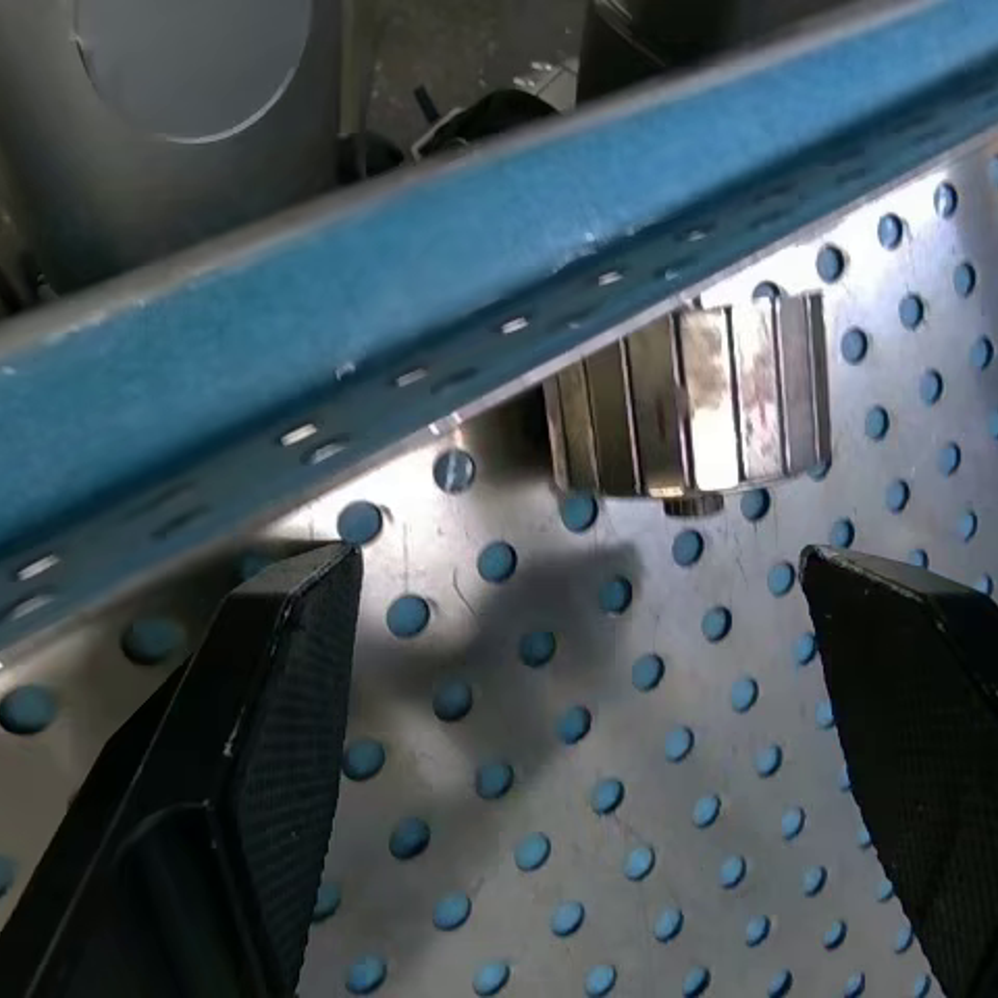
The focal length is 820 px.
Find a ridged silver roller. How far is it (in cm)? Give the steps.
Location: (703, 404)
Edge pixels: (550, 424), (825, 398)
Apparent size = sqrt((825 - 550)^2 + (424 - 398)^2) = 276 px
Physical size: about 4.0 cm
Depth = focal length * physical size / apparent size = 820 * 4.0 / 276 = 11.9 cm
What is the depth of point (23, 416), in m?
0.089
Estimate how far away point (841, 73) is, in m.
0.127
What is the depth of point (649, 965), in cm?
14.6
